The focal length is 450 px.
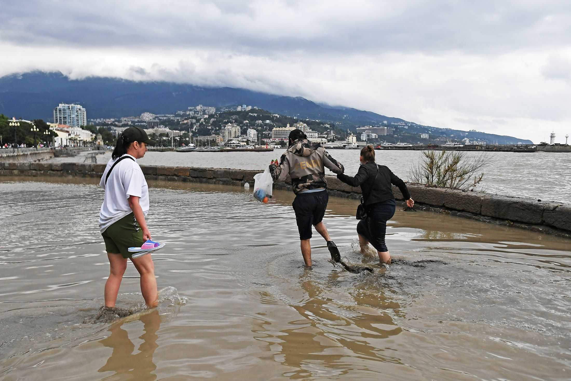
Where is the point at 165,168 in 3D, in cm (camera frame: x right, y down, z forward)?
(-581, -105, 2161)

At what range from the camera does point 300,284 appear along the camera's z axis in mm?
4984

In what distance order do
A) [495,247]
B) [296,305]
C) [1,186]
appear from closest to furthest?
[296,305]
[495,247]
[1,186]

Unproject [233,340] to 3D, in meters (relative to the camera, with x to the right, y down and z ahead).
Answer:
(-0.41, 1.17, 3.50)

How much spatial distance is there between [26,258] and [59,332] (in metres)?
2.92

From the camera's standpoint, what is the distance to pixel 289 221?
9352 mm

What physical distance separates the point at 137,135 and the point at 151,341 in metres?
1.69

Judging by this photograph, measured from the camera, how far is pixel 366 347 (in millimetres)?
3385

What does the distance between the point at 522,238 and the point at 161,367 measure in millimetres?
6658

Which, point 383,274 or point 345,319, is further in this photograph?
point 383,274

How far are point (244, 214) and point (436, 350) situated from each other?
746 cm

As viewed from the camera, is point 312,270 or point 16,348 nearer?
point 16,348

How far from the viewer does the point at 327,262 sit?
6.00 metres

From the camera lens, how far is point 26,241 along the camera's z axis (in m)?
7.21

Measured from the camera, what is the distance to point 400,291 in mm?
4762

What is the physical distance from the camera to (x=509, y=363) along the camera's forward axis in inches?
123

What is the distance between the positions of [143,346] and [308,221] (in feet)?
8.63

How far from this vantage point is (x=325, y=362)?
3152 mm

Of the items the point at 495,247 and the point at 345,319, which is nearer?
the point at 345,319

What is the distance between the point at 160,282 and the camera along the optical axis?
5.02 meters

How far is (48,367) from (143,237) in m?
1.14

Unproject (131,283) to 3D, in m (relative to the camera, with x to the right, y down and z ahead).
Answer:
(-1.73, 1.04, 5.01)

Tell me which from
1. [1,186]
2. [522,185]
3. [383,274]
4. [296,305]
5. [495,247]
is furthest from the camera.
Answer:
[522,185]
